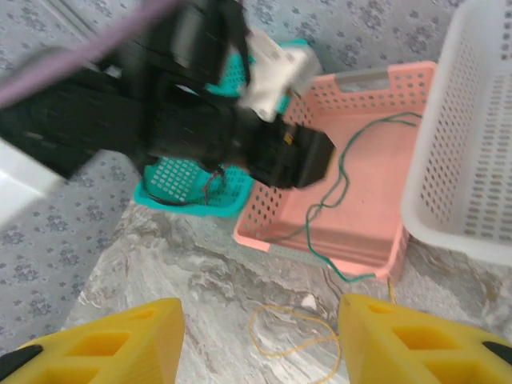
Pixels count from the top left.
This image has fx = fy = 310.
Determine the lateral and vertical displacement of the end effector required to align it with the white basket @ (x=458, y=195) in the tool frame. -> Right by 9.4 inches, down by 3.5 inches
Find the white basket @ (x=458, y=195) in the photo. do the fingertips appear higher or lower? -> Lower
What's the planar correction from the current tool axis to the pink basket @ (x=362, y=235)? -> Right by 5.5 inches, down by 6.2 inches
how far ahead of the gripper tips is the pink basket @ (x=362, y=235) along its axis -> About 11.1 inches
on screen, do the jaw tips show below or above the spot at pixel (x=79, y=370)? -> Above
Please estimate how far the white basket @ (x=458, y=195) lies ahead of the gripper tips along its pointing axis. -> About 10.3 inches
